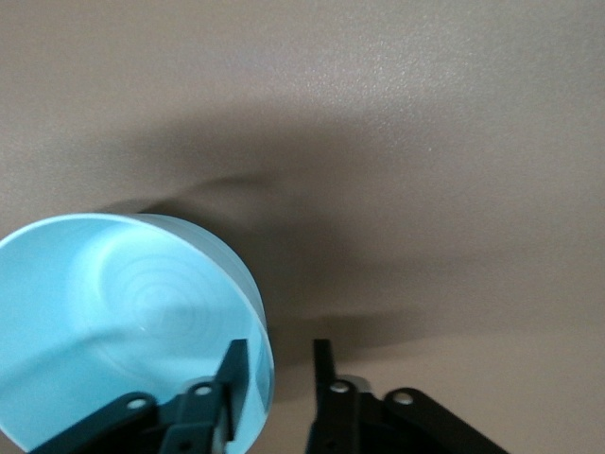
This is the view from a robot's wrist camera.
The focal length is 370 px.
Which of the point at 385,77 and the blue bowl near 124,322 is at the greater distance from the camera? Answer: the blue bowl near 124,322
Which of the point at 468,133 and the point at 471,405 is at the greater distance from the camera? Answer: the point at 471,405
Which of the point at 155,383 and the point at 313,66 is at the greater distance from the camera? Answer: the point at 155,383
